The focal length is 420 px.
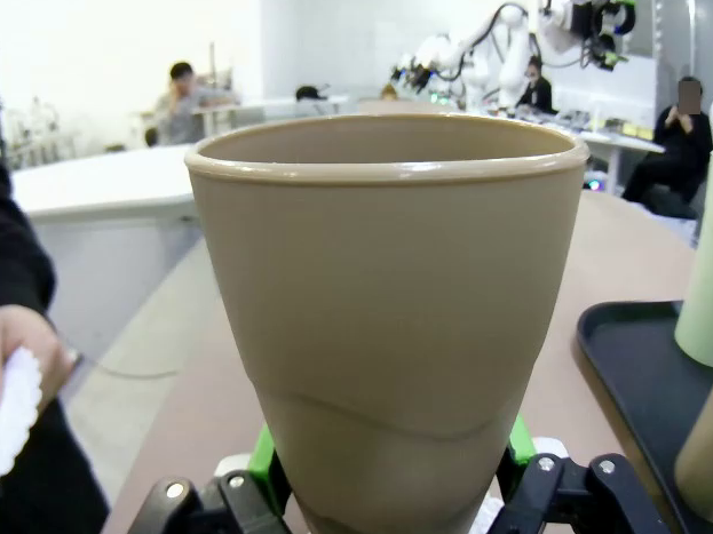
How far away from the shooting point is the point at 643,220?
0.548 metres

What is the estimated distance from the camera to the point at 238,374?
0.272 metres

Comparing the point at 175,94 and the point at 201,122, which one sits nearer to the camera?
the point at 175,94

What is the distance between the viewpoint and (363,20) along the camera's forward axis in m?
4.053

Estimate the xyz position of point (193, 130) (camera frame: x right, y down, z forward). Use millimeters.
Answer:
(-1214, -1020, 2856)

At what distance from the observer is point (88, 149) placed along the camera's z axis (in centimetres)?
397.7

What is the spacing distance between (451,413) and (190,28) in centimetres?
435.5

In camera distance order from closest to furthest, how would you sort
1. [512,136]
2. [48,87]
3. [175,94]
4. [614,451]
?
1. [512,136]
2. [614,451]
3. [175,94]
4. [48,87]

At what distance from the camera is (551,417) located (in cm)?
22.5

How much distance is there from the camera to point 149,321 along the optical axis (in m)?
1.752

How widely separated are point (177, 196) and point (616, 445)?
76.0cm

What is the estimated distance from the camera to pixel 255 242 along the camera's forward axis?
60 mm

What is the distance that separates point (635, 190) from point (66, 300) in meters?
3.375

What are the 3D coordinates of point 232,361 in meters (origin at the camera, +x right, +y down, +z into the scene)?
(-0.088, 0.068, 0.285)

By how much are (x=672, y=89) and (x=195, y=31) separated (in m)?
4.510

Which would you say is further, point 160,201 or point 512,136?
point 160,201

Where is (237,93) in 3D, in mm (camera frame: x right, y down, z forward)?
(-955, -1398, 3071)

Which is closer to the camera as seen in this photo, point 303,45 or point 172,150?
point 172,150

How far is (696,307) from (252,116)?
326.5 cm

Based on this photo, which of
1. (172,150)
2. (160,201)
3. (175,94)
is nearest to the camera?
(160,201)

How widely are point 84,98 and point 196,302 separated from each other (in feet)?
11.519

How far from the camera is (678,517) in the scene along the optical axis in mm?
136

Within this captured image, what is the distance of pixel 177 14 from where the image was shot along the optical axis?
337.5cm
